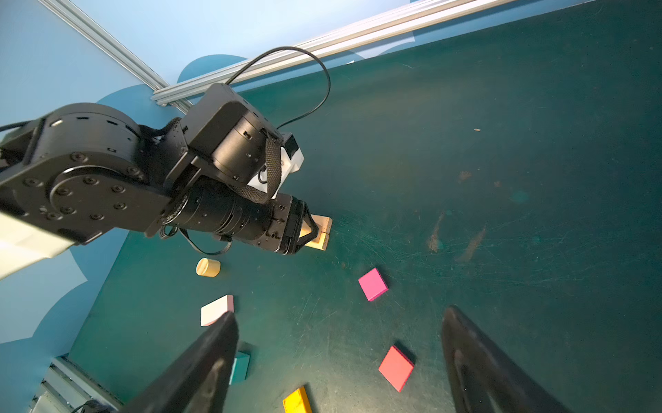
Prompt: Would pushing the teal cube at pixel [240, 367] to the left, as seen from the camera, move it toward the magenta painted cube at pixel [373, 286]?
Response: No

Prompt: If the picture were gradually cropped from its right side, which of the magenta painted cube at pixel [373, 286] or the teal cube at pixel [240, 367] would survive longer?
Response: The teal cube

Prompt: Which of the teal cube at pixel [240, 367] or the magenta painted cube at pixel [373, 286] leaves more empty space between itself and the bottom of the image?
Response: The magenta painted cube

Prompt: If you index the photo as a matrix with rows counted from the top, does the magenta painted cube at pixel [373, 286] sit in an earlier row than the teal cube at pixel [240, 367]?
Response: Yes

